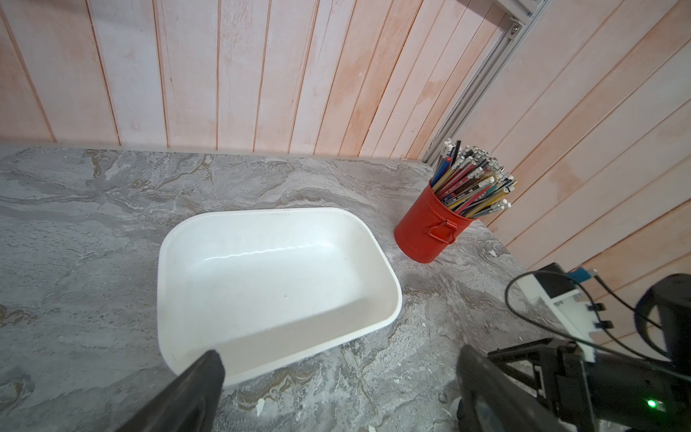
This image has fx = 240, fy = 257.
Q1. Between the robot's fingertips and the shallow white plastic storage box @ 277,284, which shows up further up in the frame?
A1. the shallow white plastic storage box @ 277,284

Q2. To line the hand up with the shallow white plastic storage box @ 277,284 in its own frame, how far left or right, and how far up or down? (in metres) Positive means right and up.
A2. -0.077, -0.114

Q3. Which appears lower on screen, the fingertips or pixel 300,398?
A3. pixel 300,398

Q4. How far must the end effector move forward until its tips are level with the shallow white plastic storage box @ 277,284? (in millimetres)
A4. 174

